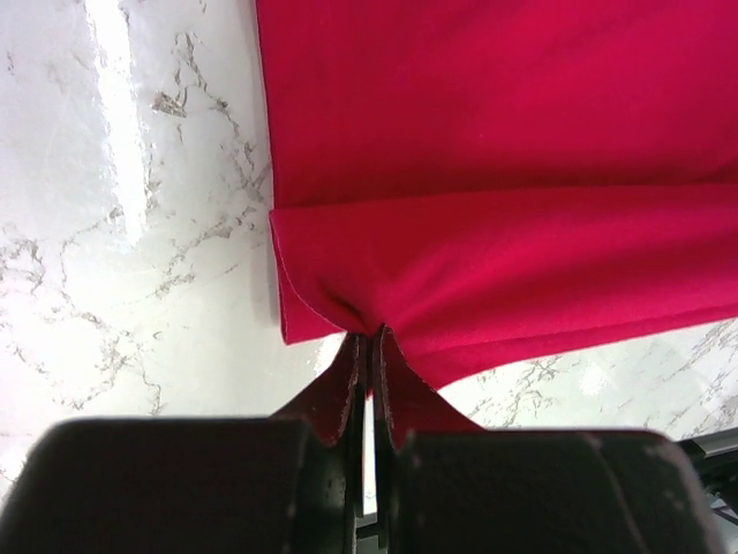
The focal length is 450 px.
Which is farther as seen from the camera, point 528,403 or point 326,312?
point 528,403

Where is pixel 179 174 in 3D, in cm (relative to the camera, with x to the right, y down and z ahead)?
(-6.6, -3.5, 15.1)

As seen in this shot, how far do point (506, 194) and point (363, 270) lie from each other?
6.8 cm

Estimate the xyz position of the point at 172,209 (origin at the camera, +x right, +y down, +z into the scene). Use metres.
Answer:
(-0.071, -0.024, 0.157)

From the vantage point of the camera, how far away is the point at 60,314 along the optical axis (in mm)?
167

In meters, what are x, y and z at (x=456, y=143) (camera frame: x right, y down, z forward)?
(0.031, -0.051, 0.171)

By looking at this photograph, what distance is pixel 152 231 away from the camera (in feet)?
0.52

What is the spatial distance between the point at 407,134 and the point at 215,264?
88 millimetres

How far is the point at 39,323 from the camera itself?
167 millimetres

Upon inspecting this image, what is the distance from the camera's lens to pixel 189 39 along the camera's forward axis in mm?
131

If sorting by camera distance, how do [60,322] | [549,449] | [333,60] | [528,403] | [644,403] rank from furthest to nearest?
[644,403]
[528,403]
[60,322]
[333,60]
[549,449]

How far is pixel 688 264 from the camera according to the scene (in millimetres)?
210

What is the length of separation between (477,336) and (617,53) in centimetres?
12.2

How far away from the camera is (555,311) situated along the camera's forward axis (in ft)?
0.64

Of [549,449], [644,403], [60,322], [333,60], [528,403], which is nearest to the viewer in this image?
[549,449]

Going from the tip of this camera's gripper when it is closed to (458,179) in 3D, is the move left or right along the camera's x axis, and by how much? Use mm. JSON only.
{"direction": "right", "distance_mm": 35}

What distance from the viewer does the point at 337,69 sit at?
14.5 centimetres

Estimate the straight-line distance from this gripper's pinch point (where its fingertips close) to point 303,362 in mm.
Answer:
81

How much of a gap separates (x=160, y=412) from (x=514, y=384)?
205 millimetres

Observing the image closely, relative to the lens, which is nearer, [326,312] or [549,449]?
[549,449]

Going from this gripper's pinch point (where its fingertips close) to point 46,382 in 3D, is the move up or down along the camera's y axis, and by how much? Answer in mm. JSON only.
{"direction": "down", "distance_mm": 24}

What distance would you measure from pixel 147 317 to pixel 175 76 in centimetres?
9.3

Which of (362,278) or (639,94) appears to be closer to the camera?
(362,278)

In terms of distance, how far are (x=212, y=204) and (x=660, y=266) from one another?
0.20 m

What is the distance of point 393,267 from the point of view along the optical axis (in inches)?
6.31

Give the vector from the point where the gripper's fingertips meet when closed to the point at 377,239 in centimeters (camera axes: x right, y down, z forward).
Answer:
(0.2, -3.3, 1.2)

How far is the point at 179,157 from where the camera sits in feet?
0.49
